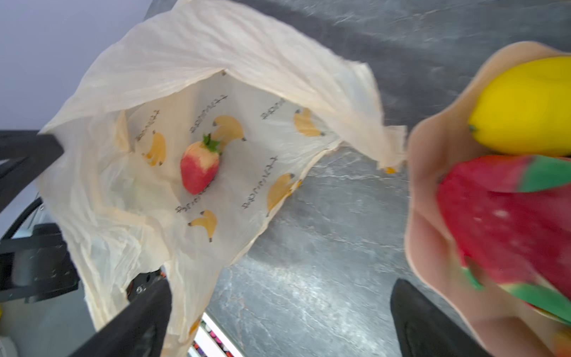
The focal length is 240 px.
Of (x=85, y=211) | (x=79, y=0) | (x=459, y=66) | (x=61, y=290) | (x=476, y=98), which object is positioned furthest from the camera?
(x=79, y=0)

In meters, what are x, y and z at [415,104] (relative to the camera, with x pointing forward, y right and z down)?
(0.273, 0.150, -0.081)

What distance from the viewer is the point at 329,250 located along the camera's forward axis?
29.4cm

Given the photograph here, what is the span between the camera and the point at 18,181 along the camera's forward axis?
0.150m

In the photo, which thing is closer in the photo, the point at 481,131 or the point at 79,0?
the point at 481,131

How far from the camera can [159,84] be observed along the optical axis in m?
0.197

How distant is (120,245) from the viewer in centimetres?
20.2

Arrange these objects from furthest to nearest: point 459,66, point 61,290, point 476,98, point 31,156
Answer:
point 61,290 → point 459,66 → point 476,98 → point 31,156

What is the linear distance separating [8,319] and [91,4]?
25.90 inches

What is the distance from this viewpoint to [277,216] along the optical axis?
323 mm

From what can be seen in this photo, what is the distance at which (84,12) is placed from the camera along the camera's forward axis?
1.502 feet

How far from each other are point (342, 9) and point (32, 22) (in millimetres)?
563

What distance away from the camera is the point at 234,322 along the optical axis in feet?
1.090

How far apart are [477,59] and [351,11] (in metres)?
0.161

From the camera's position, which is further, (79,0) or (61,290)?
(79,0)

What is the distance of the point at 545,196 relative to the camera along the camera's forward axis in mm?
148

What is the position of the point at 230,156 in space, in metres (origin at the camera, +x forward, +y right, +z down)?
(0.358, -0.083, -0.032)

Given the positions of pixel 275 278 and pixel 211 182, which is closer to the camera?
pixel 275 278

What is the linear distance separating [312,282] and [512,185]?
0.700ft

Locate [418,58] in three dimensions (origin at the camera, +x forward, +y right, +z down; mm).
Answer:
(276, 158, -133)

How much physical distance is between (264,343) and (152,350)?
0.869 feet

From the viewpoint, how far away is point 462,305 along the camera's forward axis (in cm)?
20.3

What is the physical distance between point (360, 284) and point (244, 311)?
157 millimetres
